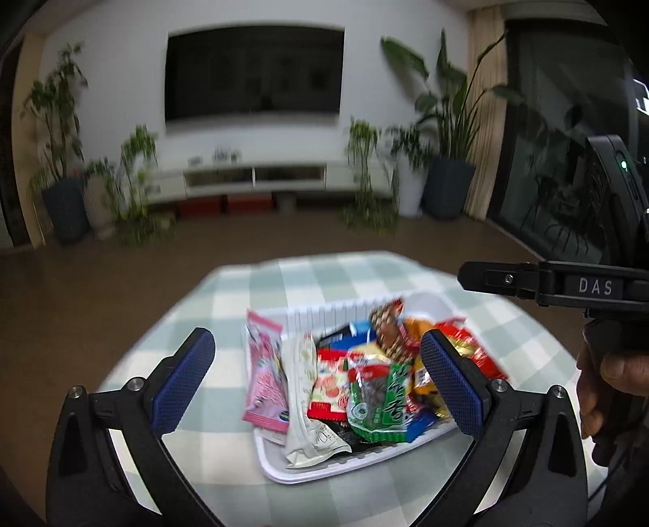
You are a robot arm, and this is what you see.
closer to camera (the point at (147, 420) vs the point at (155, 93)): the point at (147, 420)
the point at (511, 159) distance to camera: 1829 millimeters
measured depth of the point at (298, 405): 179 millimeters
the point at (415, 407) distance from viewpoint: 186 millimeters
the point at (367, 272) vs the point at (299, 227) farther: the point at (299, 227)
